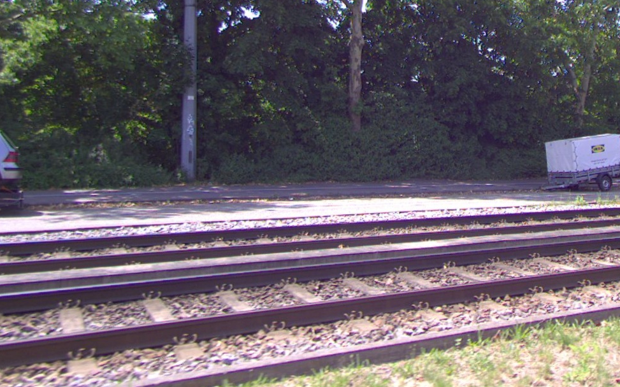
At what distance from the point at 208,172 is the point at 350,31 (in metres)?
7.51

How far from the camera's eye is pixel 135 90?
23.1m

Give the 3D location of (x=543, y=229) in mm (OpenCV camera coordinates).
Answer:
(3409, 521, 8863)

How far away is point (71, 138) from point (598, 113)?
2588 centimetres

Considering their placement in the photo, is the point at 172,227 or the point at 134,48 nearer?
the point at 172,227

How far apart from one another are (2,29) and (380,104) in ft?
45.7

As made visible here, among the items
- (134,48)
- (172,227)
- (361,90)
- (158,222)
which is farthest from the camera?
(361,90)

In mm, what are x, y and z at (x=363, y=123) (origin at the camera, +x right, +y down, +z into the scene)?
(2140, -2633, 24573)

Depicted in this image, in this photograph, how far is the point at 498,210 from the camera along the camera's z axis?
11.7m

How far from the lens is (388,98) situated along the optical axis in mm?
24854

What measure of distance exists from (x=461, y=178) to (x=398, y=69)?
559 cm

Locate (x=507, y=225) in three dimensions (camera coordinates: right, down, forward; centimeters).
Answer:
(320, 52, 989)

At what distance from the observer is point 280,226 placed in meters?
10.1

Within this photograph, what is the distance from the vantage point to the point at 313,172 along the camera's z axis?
23.3m

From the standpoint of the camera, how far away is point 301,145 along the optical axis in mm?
23314

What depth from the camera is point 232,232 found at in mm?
9693

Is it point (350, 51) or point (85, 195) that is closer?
point (85, 195)

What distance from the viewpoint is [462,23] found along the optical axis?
24.4m

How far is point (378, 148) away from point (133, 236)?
16051 mm

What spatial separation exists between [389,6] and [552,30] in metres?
7.29

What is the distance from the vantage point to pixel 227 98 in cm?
2261

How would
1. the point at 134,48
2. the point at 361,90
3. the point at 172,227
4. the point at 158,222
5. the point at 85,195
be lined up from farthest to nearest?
the point at 361,90 → the point at 134,48 → the point at 85,195 → the point at 158,222 → the point at 172,227

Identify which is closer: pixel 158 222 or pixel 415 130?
pixel 158 222
